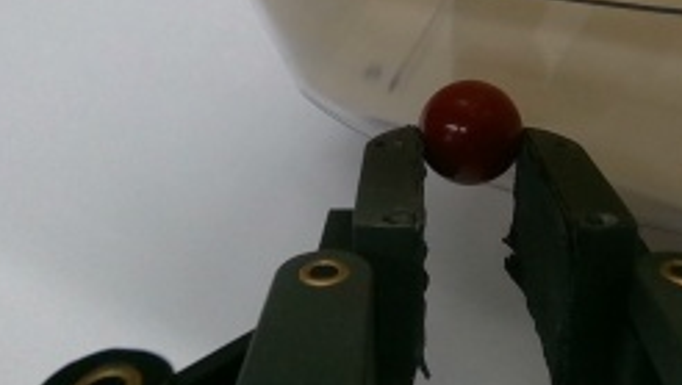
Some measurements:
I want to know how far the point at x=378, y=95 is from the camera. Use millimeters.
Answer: 160
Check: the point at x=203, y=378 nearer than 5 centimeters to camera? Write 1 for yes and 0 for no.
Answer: 0
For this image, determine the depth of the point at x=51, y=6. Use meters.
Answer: 0.256
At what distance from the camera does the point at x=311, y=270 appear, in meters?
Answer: 0.074
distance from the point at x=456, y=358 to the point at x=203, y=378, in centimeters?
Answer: 8.2
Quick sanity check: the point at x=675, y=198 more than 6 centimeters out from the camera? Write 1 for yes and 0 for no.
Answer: 1
